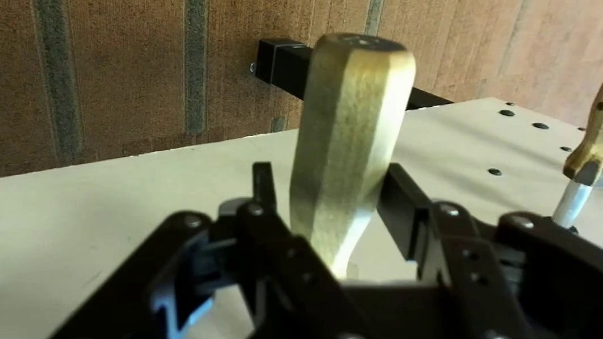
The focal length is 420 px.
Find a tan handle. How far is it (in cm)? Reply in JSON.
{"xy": [361, 68], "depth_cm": 13.3}
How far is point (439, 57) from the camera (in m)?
1.593
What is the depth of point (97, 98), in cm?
93.8
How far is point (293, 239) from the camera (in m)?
0.103
